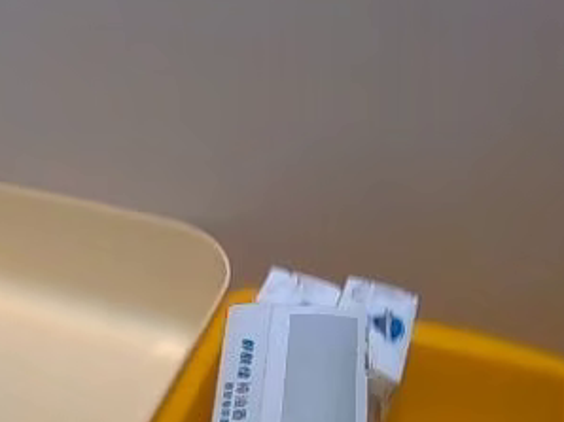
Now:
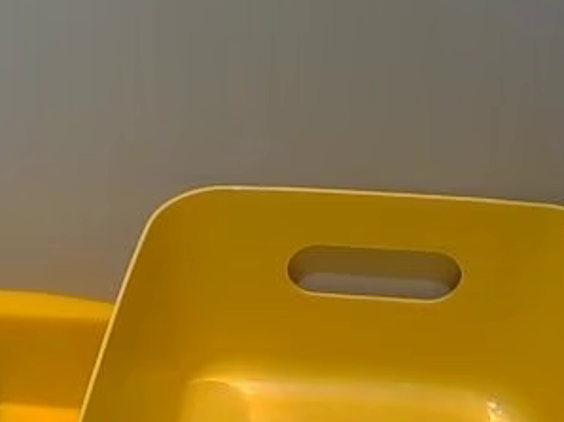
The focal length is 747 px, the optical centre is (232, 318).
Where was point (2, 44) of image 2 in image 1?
[541, 106]
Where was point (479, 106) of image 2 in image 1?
out of view
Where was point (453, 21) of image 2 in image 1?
out of view
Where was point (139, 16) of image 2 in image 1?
out of view
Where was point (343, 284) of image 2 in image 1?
out of view
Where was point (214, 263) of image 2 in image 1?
out of view
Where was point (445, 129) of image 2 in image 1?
out of view
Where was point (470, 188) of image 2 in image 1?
out of view
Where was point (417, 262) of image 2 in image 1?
out of view
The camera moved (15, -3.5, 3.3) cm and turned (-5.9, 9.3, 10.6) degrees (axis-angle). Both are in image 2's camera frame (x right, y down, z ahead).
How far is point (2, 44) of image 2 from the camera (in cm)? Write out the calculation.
Match in image 1: (541, 106)
Lens distortion: small
With the camera's turn undone = (541, 106) rotated by (5.9, -9.3, -10.6) degrees = (366, -10)
Disparity in x = 366 - 2 = 364 px
Pixels from centre = 366 - 232 = 134 px
Depth = (focal length * move right - pixels from centre * move ahead) / disparity = (747 * 15 - 134 * 3.3) / 364 = (11205 - 442.2) / 364 = 10762.8 / 364 = 29.6 cm
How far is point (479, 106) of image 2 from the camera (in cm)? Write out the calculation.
Match in image 1: out of view, so can't triangulate
Depth ~ 29.2 cm
